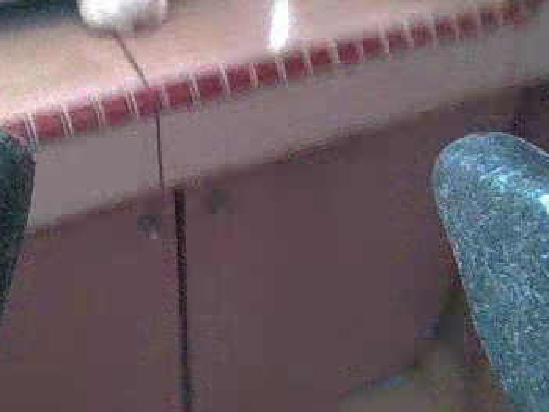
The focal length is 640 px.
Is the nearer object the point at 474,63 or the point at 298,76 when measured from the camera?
the point at 298,76

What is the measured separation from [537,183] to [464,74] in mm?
408

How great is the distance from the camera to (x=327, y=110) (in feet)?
1.38

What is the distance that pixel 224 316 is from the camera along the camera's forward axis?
63.1 cm

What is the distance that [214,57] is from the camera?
381 millimetres

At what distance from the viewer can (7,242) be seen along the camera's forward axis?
87 millimetres

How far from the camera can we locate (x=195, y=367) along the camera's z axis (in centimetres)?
67.1

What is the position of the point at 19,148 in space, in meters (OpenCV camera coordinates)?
(-0.039, -0.009, 0.092)

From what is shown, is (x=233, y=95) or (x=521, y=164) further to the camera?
(x=233, y=95)

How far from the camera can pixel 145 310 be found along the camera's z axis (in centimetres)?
56.2

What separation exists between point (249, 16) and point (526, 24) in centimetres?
19.9

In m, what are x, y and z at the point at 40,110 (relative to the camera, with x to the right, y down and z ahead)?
(-0.129, -0.052, 0.331)

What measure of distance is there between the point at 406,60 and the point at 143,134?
185mm

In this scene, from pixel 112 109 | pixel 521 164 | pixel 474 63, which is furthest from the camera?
pixel 474 63

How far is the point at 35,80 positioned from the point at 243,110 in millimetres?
125

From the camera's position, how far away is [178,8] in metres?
0.42

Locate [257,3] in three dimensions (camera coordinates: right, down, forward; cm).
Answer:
(-1.2, -14.2, 43.4)

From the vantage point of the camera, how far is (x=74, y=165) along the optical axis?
1.138ft

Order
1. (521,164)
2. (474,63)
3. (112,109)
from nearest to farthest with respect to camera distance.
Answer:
(521,164) < (112,109) < (474,63)

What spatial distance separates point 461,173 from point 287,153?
0.33 m

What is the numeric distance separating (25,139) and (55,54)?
7.4 centimetres

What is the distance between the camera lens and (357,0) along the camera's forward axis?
0.45m
